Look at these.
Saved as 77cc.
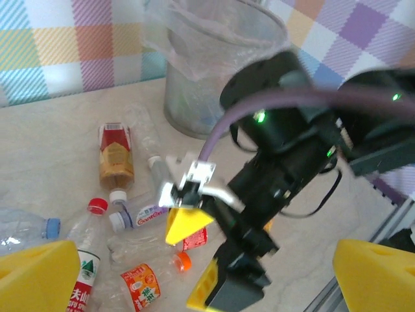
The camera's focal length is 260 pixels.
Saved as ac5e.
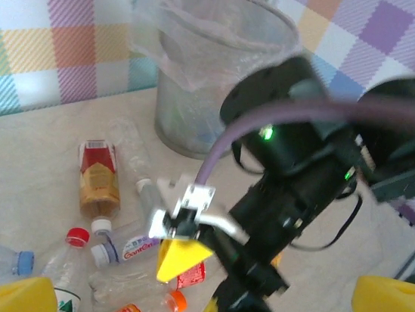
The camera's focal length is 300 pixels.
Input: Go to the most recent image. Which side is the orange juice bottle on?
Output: left
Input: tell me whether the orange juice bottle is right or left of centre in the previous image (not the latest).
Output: left
